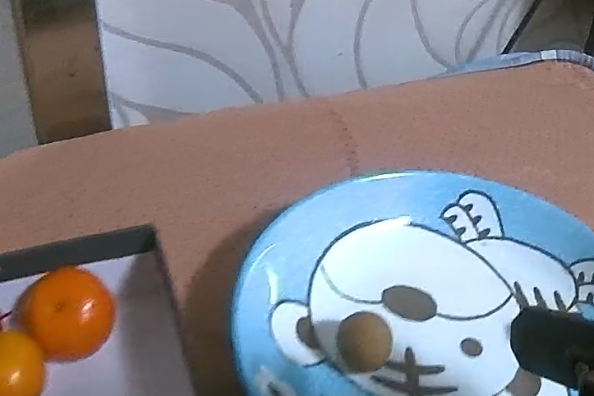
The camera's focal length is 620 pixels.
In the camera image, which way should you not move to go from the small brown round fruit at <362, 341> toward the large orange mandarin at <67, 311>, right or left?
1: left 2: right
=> 2
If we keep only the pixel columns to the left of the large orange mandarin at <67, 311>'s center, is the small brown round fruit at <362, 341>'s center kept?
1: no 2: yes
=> 1
